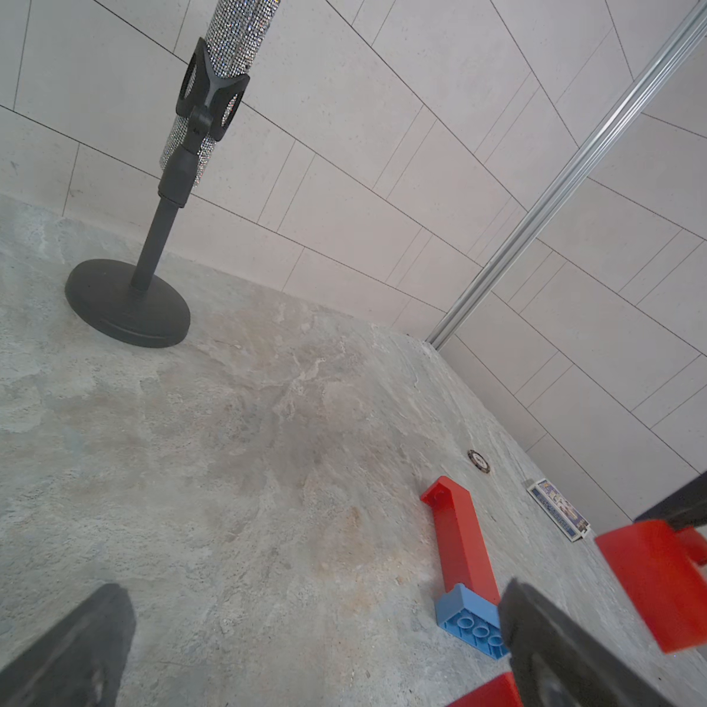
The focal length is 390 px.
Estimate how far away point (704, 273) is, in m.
0.615
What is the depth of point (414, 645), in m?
0.278
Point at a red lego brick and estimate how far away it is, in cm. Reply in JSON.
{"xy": [466, 568], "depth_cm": 32.8}
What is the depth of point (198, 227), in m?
0.518
